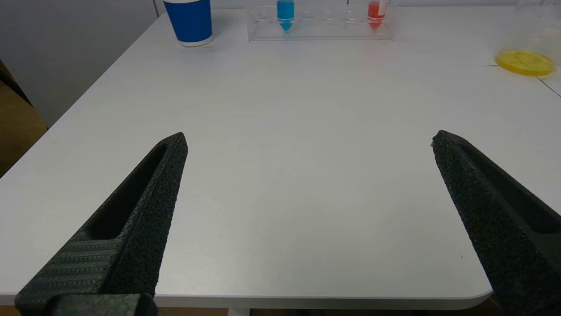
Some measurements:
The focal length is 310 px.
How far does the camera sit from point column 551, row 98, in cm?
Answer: Roughly 35.9 cm from the viewpoint.
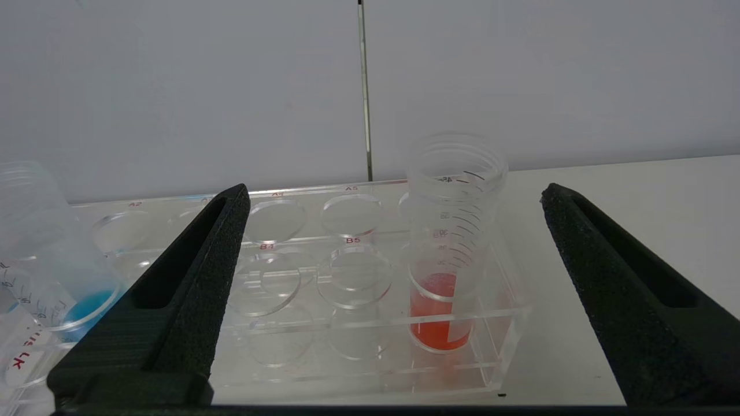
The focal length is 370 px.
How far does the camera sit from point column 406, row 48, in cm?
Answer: Roughly 25.3 cm from the viewpoint.
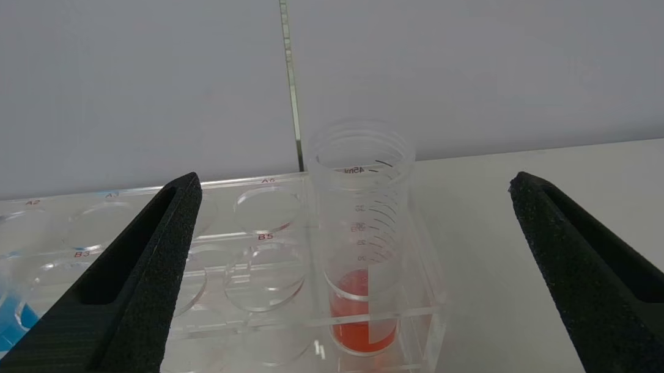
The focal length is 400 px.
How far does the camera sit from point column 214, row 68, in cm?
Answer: Roughly 25.9 cm from the viewpoint.
